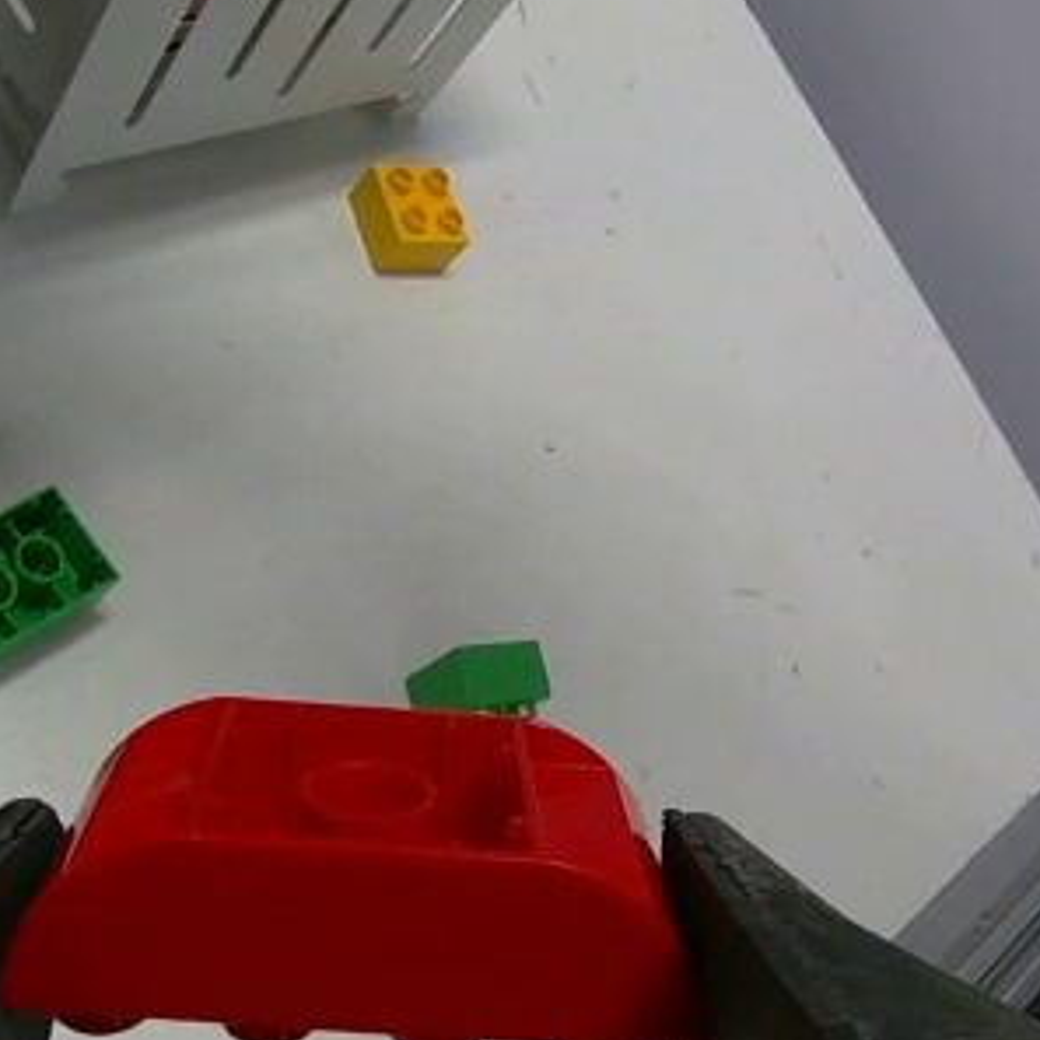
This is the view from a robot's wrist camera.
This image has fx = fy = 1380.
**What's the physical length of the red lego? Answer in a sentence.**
It measures roughly 2.0 inches.

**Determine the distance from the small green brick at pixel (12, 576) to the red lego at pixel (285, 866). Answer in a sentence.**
I'd say 10.5 inches.

